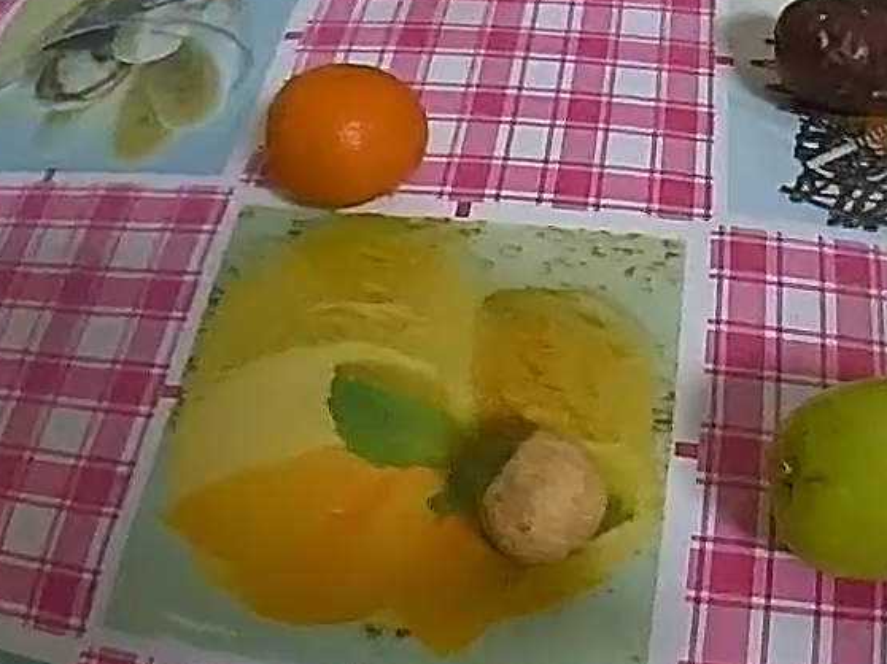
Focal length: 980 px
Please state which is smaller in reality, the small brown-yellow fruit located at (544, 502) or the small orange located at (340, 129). small brown-yellow fruit
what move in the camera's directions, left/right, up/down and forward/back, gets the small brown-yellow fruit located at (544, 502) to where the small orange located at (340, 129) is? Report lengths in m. left by 0.043, then up by 0.084, then forward by 0.035
